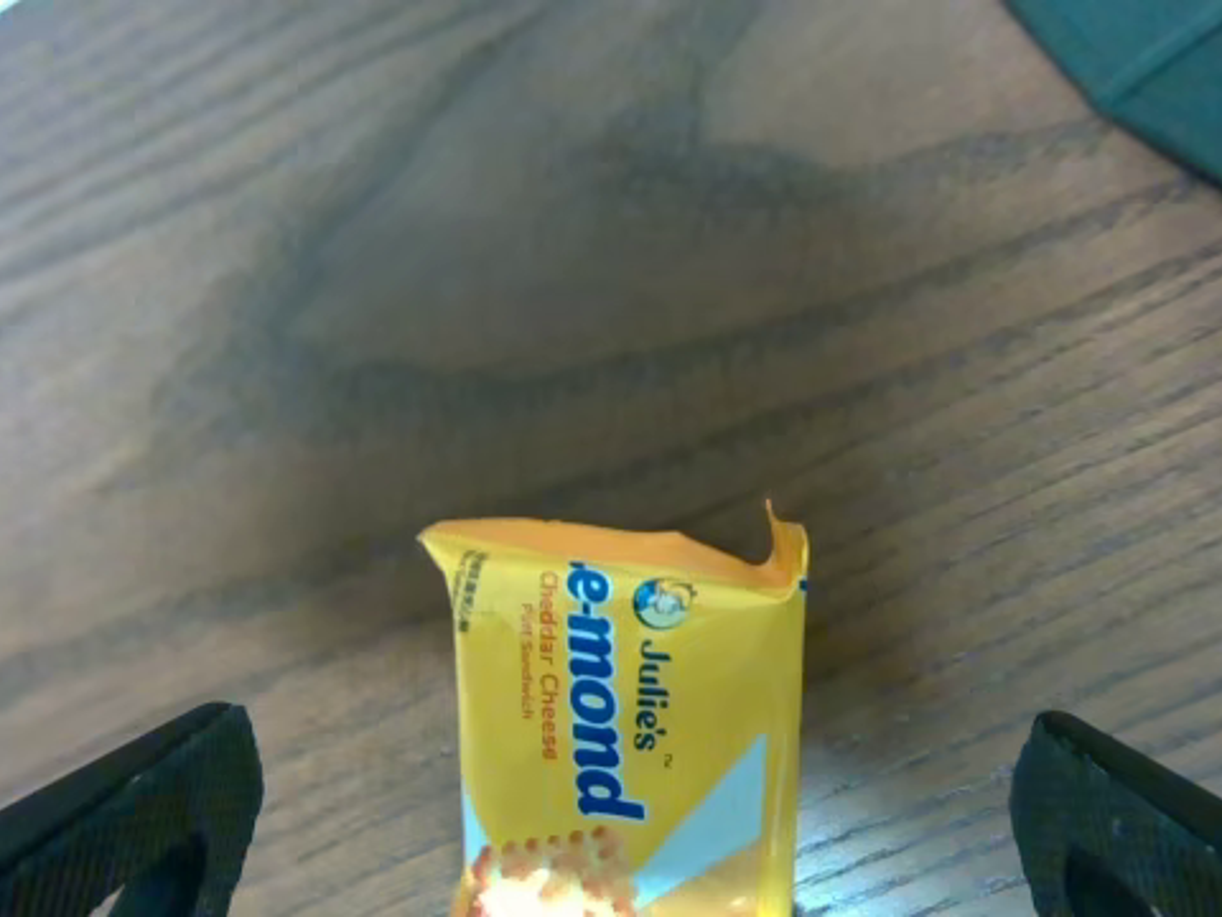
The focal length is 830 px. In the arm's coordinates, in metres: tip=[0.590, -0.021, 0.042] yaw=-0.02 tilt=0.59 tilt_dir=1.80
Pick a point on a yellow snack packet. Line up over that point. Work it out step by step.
Yellow snack packet: pixel (627, 632)
Spot straight below the gripper: (639, 729)
Offset right in the image ≈ -0.001 m
Offset up in the image ≈ 0.012 m
Image right, in the arm's axes = (cos(yaw), sin(yaw)) = (cos(-0.02), sin(-0.02)) = (1.000, -0.020)
Image up, in the arm's axes = (-sin(yaw), cos(yaw)) = (0.020, 1.000)
Move = offset right * image right + offset up * image up = -0.001 * (1.000, -0.020) + 0.012 * (0.020, 1.000) = (-0.001, 0.012) m
Goal = tip + move = (0.590, -0.021) + (-0.001, 0.012) = (0.589, -0.009) m
Distance to move = sqrt((-0.001)^2 + 0.012^2) = 0.012 m
Lined up to begin with (within 0.02 m)? 0.012 < 0.02, so yes
